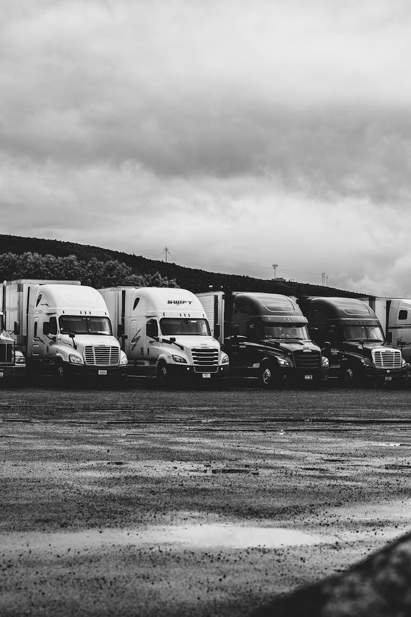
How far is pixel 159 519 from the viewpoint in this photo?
634 centimetres

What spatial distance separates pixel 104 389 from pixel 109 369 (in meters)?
1.22

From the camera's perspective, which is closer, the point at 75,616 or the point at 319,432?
the point at 75,616

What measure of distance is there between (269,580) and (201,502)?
8.39ft

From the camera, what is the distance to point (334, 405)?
2170 cm

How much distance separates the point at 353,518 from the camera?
21.3ft

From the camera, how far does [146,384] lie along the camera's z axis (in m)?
33.8

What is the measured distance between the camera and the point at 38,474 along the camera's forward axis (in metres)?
8.59

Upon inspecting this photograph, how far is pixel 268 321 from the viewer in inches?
1304

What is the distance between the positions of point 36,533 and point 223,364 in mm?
25831

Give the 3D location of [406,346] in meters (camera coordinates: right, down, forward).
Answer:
(8.75, 1.67, 37.06)

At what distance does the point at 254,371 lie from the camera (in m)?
32.8

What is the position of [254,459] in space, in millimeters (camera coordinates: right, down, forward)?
(581, 1803, 10156)

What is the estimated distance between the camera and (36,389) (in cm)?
2838

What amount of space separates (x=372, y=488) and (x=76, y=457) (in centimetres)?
372

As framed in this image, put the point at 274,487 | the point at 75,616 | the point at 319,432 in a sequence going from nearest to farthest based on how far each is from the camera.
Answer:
the point at 75,616 → the point at 274,487 → the point at 319,432

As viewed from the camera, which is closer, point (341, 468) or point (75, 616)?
point (75, 616)

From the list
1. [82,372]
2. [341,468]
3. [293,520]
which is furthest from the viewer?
[82,372]

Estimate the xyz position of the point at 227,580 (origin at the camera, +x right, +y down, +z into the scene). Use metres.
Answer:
(0.12, 1.46, 4.57)

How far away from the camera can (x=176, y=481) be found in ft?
27.0

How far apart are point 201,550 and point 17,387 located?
2571cm

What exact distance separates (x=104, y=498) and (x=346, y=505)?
2.03 metres

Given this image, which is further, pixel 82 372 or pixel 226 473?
pixel 82 372
